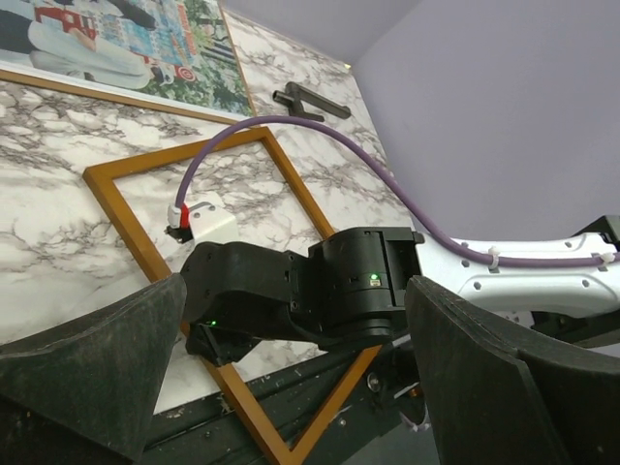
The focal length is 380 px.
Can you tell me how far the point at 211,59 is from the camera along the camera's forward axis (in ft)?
2.23

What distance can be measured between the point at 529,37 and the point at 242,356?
861 mm

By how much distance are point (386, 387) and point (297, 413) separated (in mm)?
191

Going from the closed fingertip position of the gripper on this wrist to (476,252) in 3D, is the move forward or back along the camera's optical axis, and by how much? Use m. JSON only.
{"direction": "forward", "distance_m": 0.144}

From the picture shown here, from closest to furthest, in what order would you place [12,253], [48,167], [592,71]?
[12,253]
[48,167]
[592,71]

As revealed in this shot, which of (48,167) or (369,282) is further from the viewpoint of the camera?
(48,167)

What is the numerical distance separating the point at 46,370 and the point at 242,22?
885 millimetres

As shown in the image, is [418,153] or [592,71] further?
[418,153]

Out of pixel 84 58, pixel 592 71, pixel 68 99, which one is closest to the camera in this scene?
pixel 68 99

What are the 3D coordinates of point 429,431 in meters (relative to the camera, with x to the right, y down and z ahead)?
(0.211, 0.350, 0.678)

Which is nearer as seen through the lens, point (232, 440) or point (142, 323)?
point (142, 323)

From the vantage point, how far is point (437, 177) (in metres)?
0.94

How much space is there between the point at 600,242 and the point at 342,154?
0.61m

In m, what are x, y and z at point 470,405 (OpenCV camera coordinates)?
(0.037, 0.040, 0.089)

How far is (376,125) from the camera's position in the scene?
105.5 centimetres

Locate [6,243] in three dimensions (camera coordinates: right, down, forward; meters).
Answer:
(-0.302, 0.006, 0.370)

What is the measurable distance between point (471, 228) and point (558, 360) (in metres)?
0.89

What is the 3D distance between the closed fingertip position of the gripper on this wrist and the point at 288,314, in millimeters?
125

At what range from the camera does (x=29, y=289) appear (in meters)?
0.37

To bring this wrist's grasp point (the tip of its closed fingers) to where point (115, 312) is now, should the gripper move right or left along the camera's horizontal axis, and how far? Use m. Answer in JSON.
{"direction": "left", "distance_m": 0.046}

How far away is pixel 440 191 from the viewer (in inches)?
36.79

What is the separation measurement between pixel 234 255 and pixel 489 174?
0.77 m

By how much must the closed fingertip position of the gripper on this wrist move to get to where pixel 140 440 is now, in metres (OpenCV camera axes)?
(-0.044, 0.041, -0.040)

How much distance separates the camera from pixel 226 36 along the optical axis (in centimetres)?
73.8

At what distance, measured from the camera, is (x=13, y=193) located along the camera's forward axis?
391mm

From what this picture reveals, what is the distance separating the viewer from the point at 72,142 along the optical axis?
1.488ft

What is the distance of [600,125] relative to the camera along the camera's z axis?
2.364 feet
